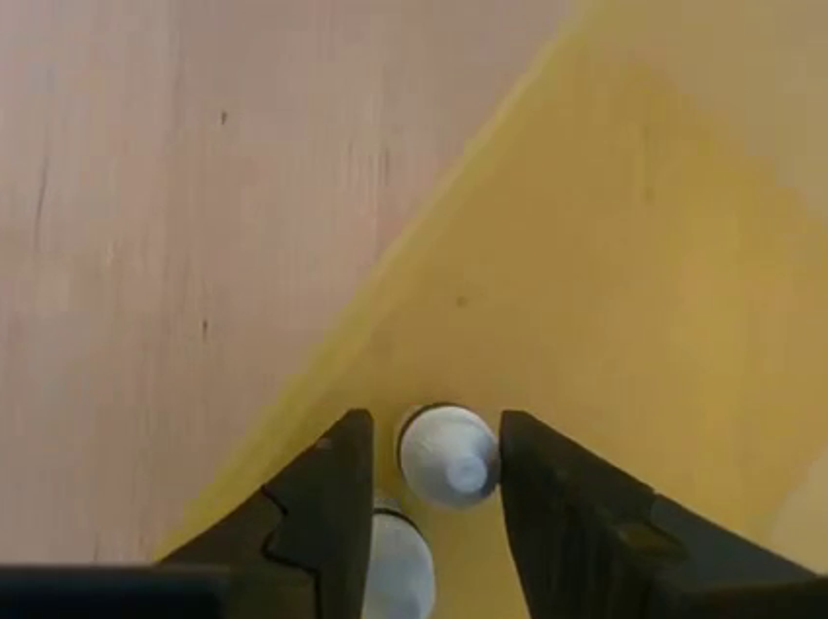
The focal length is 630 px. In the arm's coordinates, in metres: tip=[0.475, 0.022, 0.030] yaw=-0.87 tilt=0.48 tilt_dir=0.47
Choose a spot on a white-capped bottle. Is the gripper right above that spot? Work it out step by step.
White-capped bottle: at (447, 454)
Where the gripper would land: (432, 458)
Offset right in the picture ≈ 0.001 m
Offset up in the picture ≈ 0.000 m
Picture right, in the arm's axes = (cos(yaw), sin(yaw)) = (cos(-0.87), sin(-0.87)) = (0.645, -0.764)
Picture up, in the arm's axes = (-sin(yaw), cos(yaw)) = (0.764, 0.645)
Move = offset right · picture right + offset up · picture up = 0.001 · (0.645, -0.764) + 0.000 · (0.764, 0.645) = (0.001, -0.001) m
Target = tip + move = (0.475, 0.022) + (0.001, -0.001) = (0.476, 0.021) m
Distance to move = √(0.001² + (-0.001)²) = 0.001 m
Lined up (within 0.02 m)? 0.001 < 0.02, so yes
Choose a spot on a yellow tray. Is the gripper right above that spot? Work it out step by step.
Yellow tray: at (663, 292)
Where the gripper would land: (432, 458)
Offset right in the picture ≈ 0.064 m
Offset up in the picture ≈ 0.037 m
Picture right, in the arm's axes = (cos(yaw), sin(yaw)) = (cos(-0.87), sin(-0.87)) = (0.645, -0.764)
Picture up, in the arm's axes = (-sin(yaw), cos(yaw)) = (0.764, 0.645)
Move = offset right · picture right + offset up · picture up = 0.064 · (0.645, -0.764) + 0.037 · (0.764, 0.645) = (0.070, -0.025) m
Target = tip + move = (0.475, 0.022) + (0.070, -0.025) = (0.545, -0.003) m
Distance to move = √(0.070² + (-0.025)²) = 0.074 m
Lined up (within 0.02 m)? 0.074 ≥ 0.02, so no
